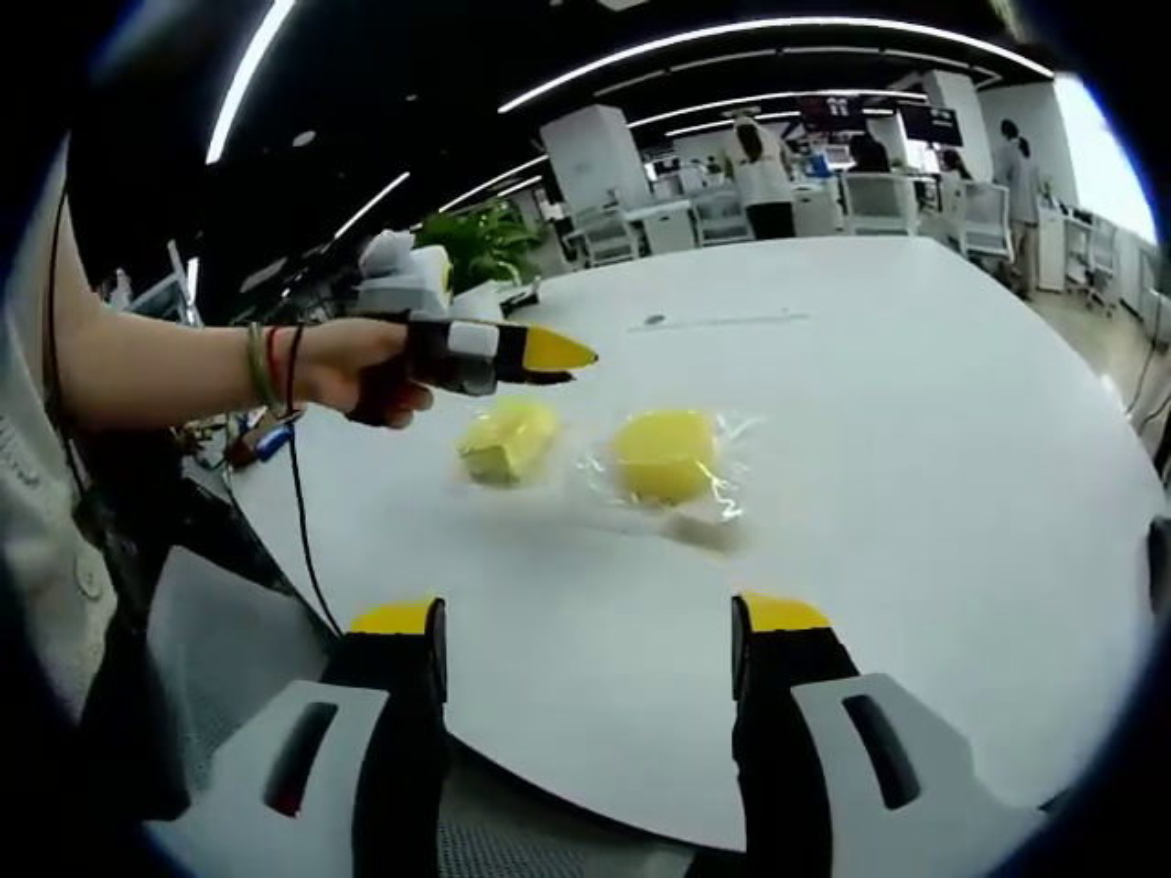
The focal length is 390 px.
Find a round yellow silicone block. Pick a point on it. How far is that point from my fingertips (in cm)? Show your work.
Where the fingertips would meet: at (620, 590), depth ≈ 12.8 cm
Round yellow silicone block: at (665, 452), depth ≈ 27.6 cm
Forward = object depth − fingertip depth = 27.6 − 12.8 = 14.8 cm
Right of the fingertips ≈ 4.4 cm
Down from the fingertips ≈ -4.1 cm
Distance = √(forward² + right² + down²) = √(14.8² + 4.4² + (-4.1)²) = 16.0 cm
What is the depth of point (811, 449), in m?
0.272
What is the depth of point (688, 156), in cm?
502.2
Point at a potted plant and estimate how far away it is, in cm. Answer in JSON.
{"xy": [489, 242], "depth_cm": 75.6}
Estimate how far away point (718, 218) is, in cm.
270.7
